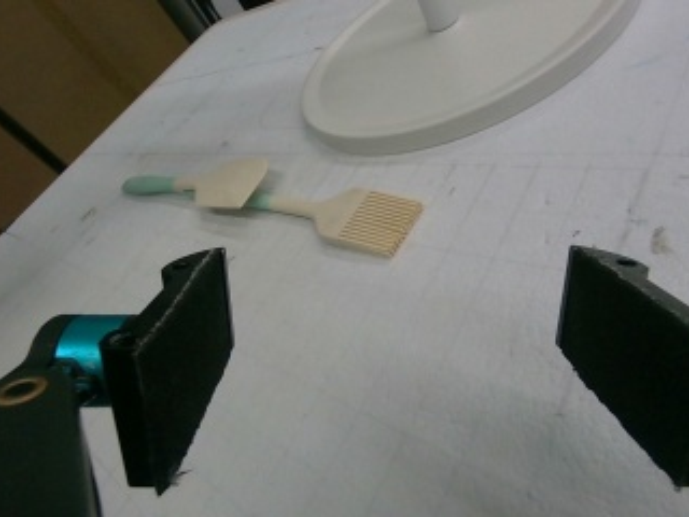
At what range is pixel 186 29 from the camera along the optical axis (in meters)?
2.038

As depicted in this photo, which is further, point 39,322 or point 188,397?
point 39,322

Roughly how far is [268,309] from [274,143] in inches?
5.91

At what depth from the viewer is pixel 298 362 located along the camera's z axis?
18.6 centimetres

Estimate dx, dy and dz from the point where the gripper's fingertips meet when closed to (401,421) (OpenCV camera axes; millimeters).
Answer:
(9, 44, 37)

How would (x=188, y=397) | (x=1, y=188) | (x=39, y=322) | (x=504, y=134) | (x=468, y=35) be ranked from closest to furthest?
(x=188, y=397), (x=504, y=134), (x=468, y=35), (x=39, y=322), (x=1, y=188)

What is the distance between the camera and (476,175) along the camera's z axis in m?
0.203

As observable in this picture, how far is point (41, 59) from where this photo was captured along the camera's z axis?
5.618 feet

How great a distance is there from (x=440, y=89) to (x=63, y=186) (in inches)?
18.27

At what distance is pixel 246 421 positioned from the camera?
18.1 centimetres

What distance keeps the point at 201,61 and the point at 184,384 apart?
0.572m

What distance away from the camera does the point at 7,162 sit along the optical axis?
1722 mm

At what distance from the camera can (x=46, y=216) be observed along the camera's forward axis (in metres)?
0.483

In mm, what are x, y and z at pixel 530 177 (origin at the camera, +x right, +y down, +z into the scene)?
(75, -32, 187)

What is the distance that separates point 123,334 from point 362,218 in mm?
151

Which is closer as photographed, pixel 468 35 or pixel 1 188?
pixel 468 35

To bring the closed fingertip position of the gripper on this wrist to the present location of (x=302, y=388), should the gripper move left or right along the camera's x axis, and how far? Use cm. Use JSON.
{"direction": "left", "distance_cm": 2.5}

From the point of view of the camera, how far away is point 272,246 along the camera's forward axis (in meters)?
0.247

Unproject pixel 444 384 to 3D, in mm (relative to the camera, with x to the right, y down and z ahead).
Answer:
(32, 40, 149)

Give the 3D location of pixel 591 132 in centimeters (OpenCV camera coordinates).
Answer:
(9.9, -5.0, 18.6)

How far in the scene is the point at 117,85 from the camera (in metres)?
1.893

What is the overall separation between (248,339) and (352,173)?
0.104 metres

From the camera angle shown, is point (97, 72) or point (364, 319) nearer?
point (364, 319)

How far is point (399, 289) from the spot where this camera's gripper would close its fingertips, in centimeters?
7.3

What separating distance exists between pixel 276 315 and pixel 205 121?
277 millimetres

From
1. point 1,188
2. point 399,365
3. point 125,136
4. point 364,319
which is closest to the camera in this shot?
point 399,365

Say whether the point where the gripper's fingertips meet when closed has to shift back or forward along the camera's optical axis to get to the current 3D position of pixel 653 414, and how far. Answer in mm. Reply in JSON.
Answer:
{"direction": "back", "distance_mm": 39}
